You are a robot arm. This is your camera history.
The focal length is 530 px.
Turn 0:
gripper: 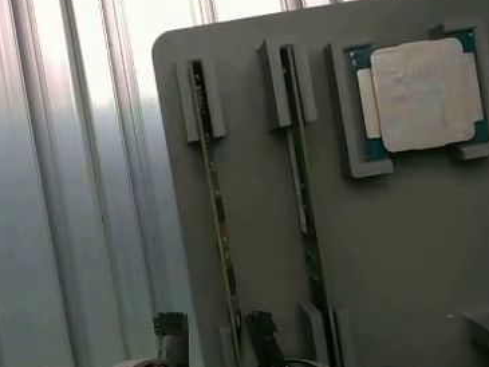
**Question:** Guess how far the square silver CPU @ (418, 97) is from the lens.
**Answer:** About 22.1 cm.

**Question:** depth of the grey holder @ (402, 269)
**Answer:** About 23.6 cm.

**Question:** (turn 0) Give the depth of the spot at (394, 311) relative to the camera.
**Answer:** About 23.6 cm.

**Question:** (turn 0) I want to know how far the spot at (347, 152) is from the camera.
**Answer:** About 22.2 cm.

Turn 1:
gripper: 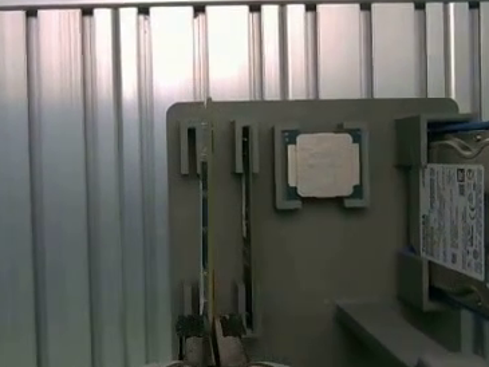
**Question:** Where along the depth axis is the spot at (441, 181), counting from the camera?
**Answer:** About 33.1 cm.

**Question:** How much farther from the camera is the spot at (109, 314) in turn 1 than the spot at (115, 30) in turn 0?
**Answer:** 14.0 cm.

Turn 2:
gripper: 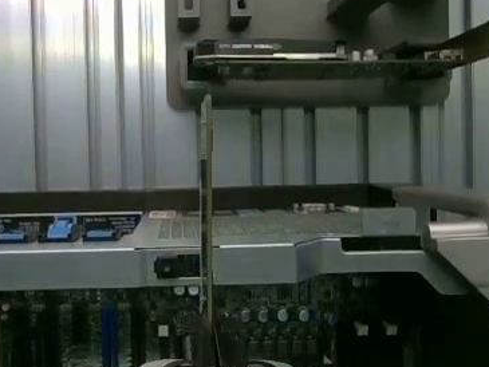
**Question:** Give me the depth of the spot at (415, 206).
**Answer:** About 31.6 cm.

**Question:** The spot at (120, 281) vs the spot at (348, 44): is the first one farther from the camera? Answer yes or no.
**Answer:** No.

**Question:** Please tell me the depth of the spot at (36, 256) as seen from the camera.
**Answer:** About 21.3 cm.

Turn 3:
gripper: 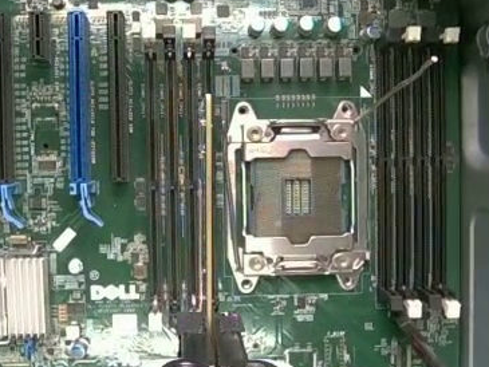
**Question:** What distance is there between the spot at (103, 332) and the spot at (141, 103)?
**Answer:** About 12.6 cm.

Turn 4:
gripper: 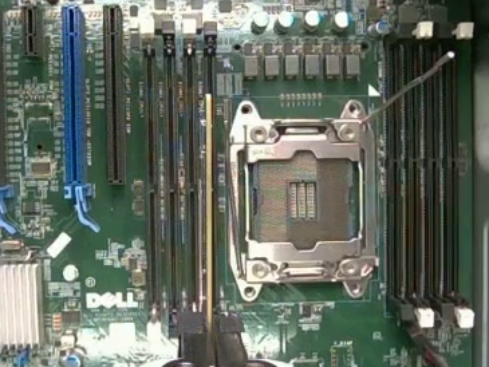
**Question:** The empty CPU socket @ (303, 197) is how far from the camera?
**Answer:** About 27.8 cm.

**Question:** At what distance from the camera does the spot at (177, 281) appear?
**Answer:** About 27.1 cm.

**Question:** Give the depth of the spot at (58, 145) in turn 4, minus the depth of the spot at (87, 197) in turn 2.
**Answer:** -9.9 cm.

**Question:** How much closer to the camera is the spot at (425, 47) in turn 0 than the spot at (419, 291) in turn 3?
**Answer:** 7.7 cm.

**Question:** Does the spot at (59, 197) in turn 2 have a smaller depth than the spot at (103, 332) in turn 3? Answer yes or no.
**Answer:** No.

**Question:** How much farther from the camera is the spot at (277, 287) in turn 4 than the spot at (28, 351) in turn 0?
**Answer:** 5.3 cm.

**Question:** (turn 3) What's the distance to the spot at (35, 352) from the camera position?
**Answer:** About 27.9 cm.

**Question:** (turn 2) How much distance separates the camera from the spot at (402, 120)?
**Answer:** About 40.5 cm.

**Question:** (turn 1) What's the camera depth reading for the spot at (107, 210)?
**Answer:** About 36.7 cm.

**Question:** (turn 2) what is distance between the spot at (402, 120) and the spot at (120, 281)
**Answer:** About 26.8 cm.

